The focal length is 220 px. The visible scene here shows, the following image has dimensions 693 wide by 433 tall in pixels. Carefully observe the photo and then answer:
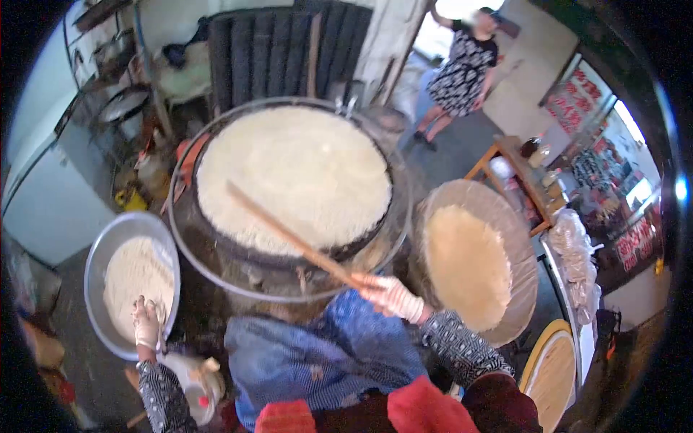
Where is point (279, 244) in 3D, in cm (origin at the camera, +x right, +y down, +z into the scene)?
(-14.6, 7.2, 51.6)

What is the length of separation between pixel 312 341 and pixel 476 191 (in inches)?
37.73

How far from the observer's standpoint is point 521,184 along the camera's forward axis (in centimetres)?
87.0

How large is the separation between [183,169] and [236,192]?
0.240m

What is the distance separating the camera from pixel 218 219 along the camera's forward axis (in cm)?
50.7

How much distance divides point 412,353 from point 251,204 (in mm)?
558

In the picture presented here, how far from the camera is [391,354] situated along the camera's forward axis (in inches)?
17.81

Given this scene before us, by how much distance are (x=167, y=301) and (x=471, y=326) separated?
4.025 ft

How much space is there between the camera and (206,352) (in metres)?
0.609

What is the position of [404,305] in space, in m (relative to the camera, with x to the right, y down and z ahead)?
(0.129, 0.180, 0.400)

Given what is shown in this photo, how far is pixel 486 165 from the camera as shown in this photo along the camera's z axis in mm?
987

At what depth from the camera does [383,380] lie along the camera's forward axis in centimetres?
39.4

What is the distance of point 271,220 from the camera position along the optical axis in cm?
53.5

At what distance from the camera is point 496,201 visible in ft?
3.047

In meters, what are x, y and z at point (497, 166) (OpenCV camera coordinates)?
(0.841, -0.255, 0.946)

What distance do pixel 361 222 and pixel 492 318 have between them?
2.684 ft

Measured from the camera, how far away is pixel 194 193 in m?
0.533

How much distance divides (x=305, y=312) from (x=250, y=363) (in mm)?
486
